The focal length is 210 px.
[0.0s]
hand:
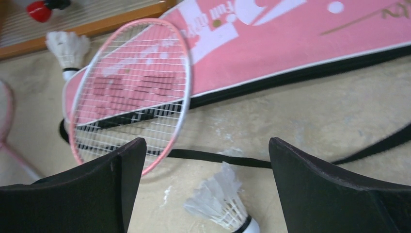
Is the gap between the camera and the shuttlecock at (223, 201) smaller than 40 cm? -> Yes
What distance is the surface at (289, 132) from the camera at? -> Somewhere near 24.4 cm.
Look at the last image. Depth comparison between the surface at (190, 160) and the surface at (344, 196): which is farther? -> The surface at (190, 160) is further.
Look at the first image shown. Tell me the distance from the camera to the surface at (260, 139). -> 25.2 cm.
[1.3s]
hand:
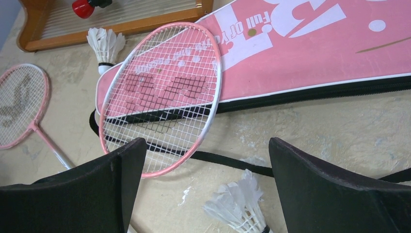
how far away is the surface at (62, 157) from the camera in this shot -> Depth: 37.6 cm.
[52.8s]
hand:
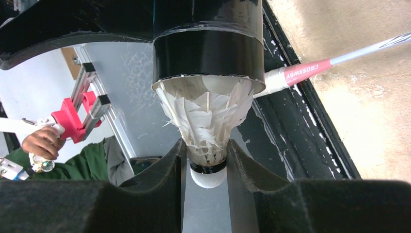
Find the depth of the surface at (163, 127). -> Its depth is about 46.8 cm.
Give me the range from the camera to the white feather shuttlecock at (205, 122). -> Its depth is about 11.3 cm.
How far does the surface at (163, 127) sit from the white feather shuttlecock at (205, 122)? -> About 37.0 cm apart.
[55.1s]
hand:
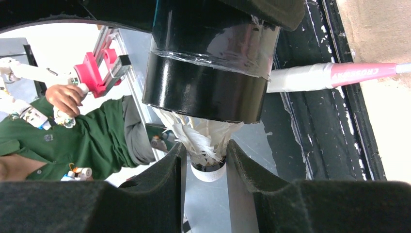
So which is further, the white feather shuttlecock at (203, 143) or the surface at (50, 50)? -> The surface at (50, 50), it's more distant.
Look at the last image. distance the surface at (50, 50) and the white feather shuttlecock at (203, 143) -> It comes to 247.2 cm.
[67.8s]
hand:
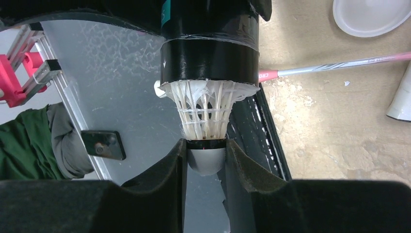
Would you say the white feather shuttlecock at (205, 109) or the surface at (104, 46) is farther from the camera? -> The surface at (104, 46), I'd say.
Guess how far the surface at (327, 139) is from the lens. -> Its depth is about 26.9 cm.
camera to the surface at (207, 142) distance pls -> 12.8 cm.
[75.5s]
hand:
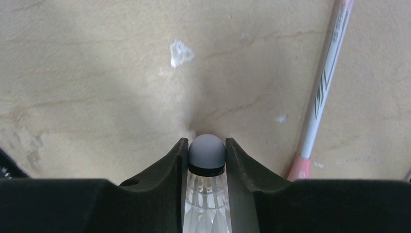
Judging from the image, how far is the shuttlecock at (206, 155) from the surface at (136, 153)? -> Best guess: 7.5 cm.
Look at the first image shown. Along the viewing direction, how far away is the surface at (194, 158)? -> Maybe 27.1 cm.
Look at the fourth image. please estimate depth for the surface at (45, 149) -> Roughly 86.1 cm from the viewpoint.
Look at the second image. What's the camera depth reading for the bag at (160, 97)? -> 30.5 cm.
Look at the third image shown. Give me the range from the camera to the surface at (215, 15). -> Roughly 10.0 cm.
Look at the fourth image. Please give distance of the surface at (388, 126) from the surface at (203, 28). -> I get 20.9 cm.
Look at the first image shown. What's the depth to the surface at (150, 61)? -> It's about 30.0 cm away.
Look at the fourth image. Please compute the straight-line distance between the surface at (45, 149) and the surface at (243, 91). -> About 104.2 cm, straight-line.
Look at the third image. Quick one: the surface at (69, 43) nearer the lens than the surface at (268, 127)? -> Yes
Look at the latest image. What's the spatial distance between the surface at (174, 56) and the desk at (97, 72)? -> approx 5.7 cm
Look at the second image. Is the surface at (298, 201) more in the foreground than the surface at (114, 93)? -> Yes
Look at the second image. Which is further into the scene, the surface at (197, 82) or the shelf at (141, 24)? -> The shelf at (141, 24), it's more distant.
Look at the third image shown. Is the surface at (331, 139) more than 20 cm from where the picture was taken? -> Yes
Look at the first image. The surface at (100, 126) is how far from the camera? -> Looks like 30.6 cm.
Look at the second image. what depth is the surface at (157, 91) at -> About 31.1 cm.
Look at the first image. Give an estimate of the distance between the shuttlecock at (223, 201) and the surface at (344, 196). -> Best guess: 14.9 cm.
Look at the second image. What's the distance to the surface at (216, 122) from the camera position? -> Its depth is about 29.4 cm.
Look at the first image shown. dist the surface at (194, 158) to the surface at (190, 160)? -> About 0.8 cm.
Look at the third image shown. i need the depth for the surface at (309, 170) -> It's 27.6 cm away.
